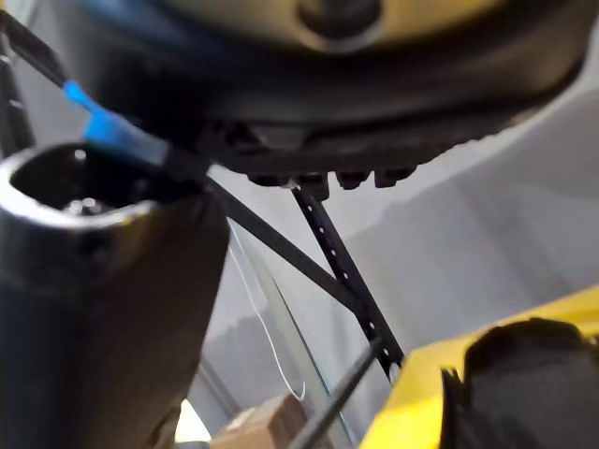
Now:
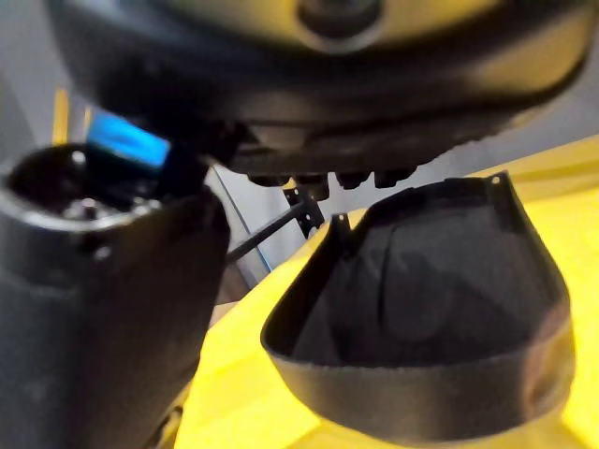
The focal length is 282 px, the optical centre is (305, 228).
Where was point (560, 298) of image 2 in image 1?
out of view
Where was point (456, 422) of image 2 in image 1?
out of view
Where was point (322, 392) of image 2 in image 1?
out of view
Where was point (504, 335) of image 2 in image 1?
out of view
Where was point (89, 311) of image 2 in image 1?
on the gripper
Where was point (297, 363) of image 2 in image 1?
out of view
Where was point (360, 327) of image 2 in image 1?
out of view
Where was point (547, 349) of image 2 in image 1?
out of view
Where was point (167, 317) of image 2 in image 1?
on the gripper
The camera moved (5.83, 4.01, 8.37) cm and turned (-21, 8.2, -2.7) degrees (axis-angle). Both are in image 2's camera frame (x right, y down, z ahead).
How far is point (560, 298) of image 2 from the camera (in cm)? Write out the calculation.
Same point in image 1: out of view, so can't triangulate
Depth ~ 12.3 cm
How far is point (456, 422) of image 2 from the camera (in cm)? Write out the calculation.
Same point in image 1: out of view, so can't triangulate
Depth ~ 9.0 cm
